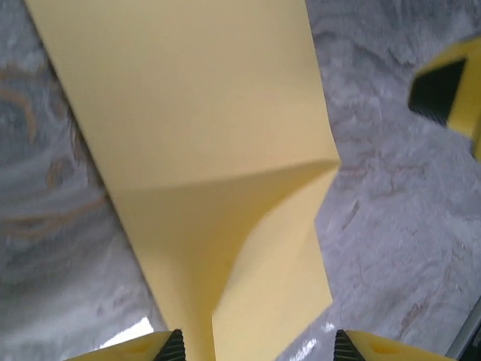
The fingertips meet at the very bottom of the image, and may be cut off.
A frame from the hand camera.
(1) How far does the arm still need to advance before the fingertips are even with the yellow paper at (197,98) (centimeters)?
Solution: 7 centimeters
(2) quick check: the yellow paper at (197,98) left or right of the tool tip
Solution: left
